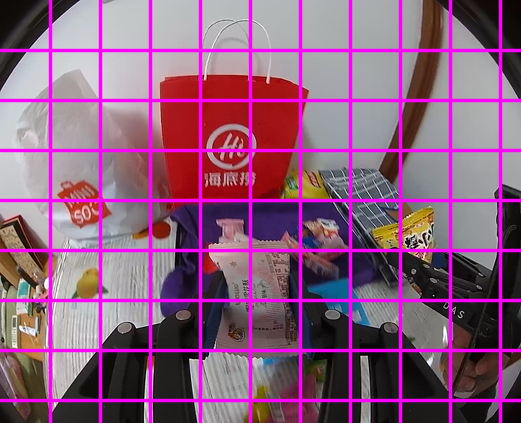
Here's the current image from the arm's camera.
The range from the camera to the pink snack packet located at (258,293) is 11.2 centimeters.
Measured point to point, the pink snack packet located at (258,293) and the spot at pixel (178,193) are 30.2 centimeters apart.
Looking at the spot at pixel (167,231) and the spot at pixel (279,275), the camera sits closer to the spot at pixel (279,275).
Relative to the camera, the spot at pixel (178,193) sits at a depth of 35.5 centimeters.
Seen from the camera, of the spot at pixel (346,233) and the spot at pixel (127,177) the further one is the spot at pixel (346,233).
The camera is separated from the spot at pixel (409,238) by 15.3 centimeters.
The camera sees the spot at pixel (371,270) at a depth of 31.0 centimeters.
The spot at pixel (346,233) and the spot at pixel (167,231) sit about 35.8 centimeters from each other.
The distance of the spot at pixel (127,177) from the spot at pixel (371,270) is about 44.5 centimeters.
